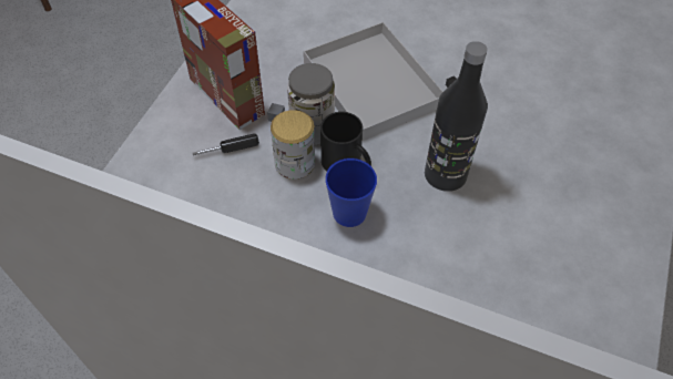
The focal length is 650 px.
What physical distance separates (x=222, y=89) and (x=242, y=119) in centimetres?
6.9

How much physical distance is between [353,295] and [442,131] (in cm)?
51.1

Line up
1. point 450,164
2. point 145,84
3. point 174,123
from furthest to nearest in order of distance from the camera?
point 145,84 > point 174,123 > point 450,164

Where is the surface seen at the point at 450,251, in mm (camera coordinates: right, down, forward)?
(188, 101, 1085)

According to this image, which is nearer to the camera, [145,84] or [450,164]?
[450,164]

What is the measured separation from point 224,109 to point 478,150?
0.482 m

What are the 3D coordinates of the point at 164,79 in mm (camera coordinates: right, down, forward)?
(-621, -399, 2313)

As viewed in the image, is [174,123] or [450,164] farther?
[174,123]

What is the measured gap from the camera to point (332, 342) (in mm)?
700

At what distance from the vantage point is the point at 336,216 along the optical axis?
1094 mm

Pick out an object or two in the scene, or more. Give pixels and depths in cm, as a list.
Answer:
- bottle [458, 124]: 100.8 cm
- jar [312, 93]: 109.7 cm
- screwdriver [234, 144]: 118.1 cm
- cup [352, 186]: 111.3 cm

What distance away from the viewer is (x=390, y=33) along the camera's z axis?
1.345 m

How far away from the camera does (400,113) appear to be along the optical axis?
3.984 feet

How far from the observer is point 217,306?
751 millimetres

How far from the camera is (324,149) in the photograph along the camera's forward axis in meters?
1.129

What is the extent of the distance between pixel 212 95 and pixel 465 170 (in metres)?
0.500

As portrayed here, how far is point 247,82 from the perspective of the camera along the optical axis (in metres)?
1.152

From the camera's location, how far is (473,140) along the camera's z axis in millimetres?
1048
